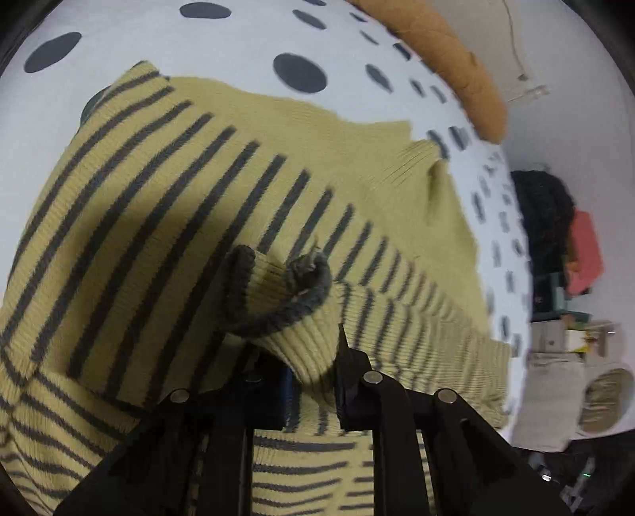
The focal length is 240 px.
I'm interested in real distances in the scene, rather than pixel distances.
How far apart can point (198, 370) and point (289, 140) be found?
14.1 cm

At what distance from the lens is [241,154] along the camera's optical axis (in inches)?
4.79

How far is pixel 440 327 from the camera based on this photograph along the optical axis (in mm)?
196

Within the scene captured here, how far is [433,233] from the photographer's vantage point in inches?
8.48

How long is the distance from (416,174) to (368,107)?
0.303 feet

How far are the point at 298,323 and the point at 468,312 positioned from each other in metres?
0.24

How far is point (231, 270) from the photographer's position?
0.11 meters

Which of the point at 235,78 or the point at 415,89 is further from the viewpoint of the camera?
the point at 415,89

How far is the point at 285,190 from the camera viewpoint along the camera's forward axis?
13.4cm

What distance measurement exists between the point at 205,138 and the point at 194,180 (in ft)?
0.09

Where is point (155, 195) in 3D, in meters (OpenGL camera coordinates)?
(-0.073, 0.033, -0.095)

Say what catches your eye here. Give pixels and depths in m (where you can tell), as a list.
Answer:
- grey-edged sleeve cuff [278,294]: 0.108 m
- dark bag [544,206]

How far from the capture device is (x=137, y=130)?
0.09 metres

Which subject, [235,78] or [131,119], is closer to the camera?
[131,119]

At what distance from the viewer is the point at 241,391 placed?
7.4 cm

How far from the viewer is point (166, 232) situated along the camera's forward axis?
3.83 inches

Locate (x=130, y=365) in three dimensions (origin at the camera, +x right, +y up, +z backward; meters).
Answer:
(-0.081, -0.044, -0.080)

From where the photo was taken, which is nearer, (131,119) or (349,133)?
(131,119)
